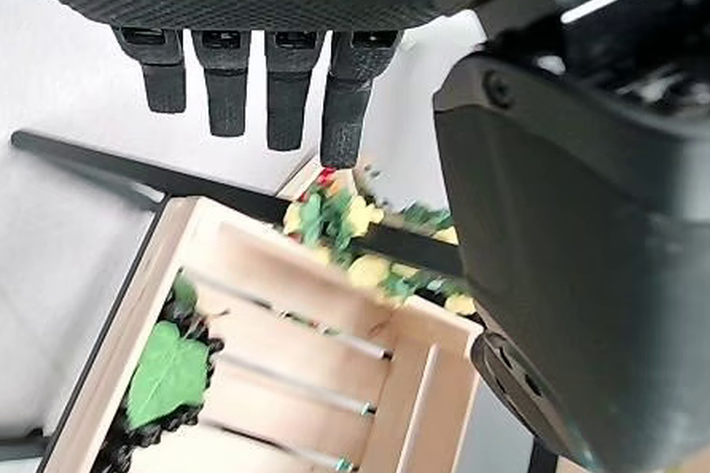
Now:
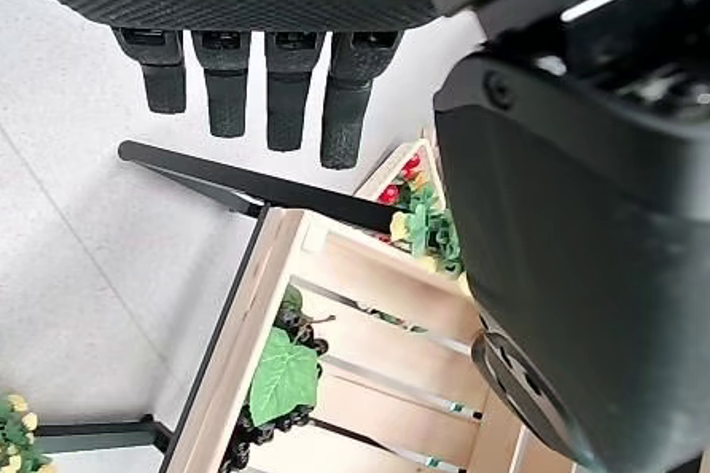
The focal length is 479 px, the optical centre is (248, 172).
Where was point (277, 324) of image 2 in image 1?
[166, 318]
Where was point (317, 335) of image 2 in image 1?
[213, 332]
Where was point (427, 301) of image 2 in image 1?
[324, 296]
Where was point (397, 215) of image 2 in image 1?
[292, 206]
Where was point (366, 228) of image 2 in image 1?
[260, 219]
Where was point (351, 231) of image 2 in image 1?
[245, 223]
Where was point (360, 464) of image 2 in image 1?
[254, 465]
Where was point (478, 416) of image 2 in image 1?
[371, 412]
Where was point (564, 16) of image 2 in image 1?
on the gripper
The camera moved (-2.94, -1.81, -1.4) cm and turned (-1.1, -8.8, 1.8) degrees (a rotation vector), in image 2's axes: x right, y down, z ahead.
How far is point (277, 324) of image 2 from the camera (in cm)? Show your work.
In image 1: (166, 318)
Lens distortion: small
Corrected for the turn = (166, 318) rotated by (1.1, 8.8, -1.8) degrees = (245, 307)
Disparity in x = 245 - 277 = -32 px
Pixels from centre = 245 - 248 = -3 px
Depth = (focal length · move right - pixels from centre · move ahead) / disparity = (479 · (-2.94) - (-3) · (-1.4)) / (-32) = (-1408.26 - 4.2) / (-32) = -1412.46 / (-32) = 44.1 cm
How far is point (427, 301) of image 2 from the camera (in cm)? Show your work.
In image 1: (324, 296)
Lens distortion: small
Corrected for the turn = (324, 296) rotated by (1.1, 8.8, -1.8) degrees = (405, 287)
Disparity in x = 405 - 427 = -22 px
Pixels from centre = 405 - 248 = 157 px
Depth = (focal length · move right - pixels from centre · move ahead) / disparity = (479 · (-2.94) - 157 · (-1.4)) / (-22) = (-1408.26 - (-219.8)) / (-22) = -1188.46 / (-22) = 54.0 cm
